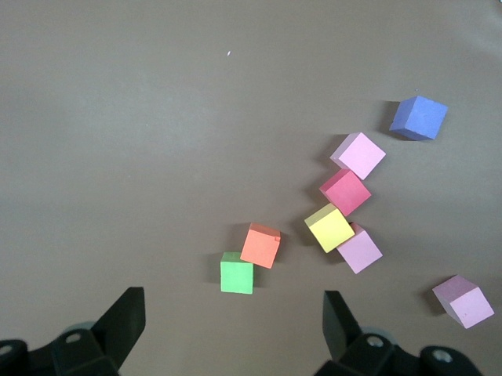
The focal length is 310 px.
Prompt: Along the tool's pointing axis, how far past the tip is the orange block at (262, 242) (cm)?
Response: Roughly 38.2 centimeters.

Prompt: Range to the yellow block at (328, 225) (cm)?
Response: Roughly 54.8 centimeters.

Prompt: Compute the lateral displacement of the matte pink cube at (359, 251) from the center of the fingertips. Give it in cm.
Response: 20.2 centimeters to the right.

Prompt: What is the projected distance from the fingertips to the matte pink cube at (359, 251) along the approach direction (cm)?
Response: Roughly 38.0 centimeters.

